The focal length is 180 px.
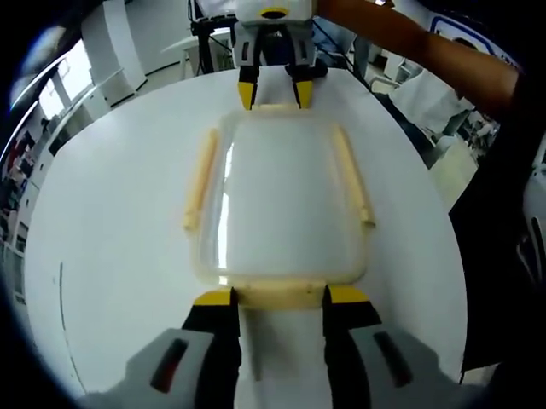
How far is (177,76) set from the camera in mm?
2273

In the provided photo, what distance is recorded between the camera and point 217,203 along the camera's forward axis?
15.8 cm

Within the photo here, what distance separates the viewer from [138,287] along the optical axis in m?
0.12

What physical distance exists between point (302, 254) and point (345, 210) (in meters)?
0.06

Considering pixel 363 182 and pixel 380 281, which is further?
pixel 363 182

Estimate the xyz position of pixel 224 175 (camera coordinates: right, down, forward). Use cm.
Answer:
(-5.2, -2.8, 17.2)

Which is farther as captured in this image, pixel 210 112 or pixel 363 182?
pixel 210 112

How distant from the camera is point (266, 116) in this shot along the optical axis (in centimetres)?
21.9

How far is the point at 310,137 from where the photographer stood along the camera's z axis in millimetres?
199

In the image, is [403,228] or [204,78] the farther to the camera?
[204,78]

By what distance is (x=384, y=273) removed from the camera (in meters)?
0.13

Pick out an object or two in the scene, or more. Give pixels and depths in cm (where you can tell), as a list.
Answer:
- translucent lid [285, 192]: 16.3 cm
- round white table [111, 212]
- bare forearm [418, 43]
- cream side latch [199, 179]: 16.2 cm

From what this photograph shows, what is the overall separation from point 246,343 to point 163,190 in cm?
16.9

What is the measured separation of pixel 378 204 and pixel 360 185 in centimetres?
2.6

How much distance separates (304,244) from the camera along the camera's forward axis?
14.0cm

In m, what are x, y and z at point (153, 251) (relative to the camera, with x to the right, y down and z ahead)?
(-0.116, 0.045, 0.136)

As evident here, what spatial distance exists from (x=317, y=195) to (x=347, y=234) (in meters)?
0.04

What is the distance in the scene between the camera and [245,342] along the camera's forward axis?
4.09 inches
